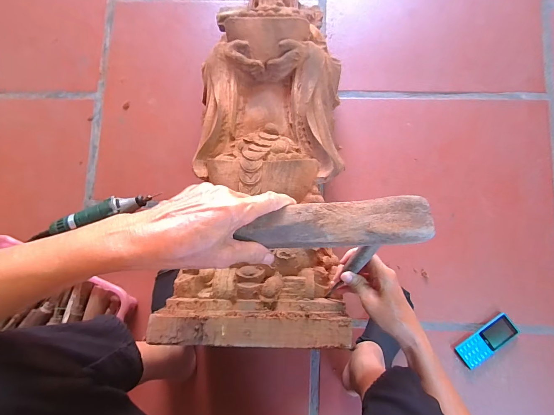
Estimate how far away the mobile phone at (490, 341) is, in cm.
61.7
